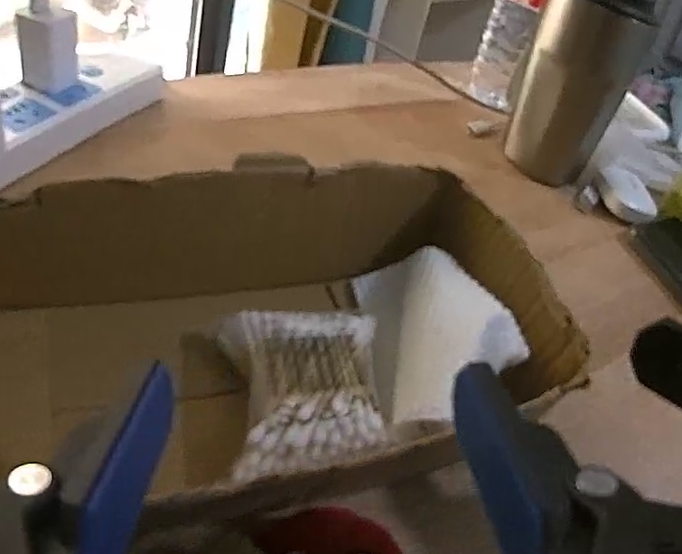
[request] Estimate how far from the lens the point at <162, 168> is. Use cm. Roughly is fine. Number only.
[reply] 33
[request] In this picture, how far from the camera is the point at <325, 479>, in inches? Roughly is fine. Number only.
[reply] 6
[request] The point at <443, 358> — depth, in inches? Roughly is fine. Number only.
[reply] 8
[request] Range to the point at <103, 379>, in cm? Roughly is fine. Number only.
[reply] 22
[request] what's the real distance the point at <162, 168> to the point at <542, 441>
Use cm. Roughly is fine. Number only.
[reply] 30
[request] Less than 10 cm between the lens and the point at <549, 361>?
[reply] No
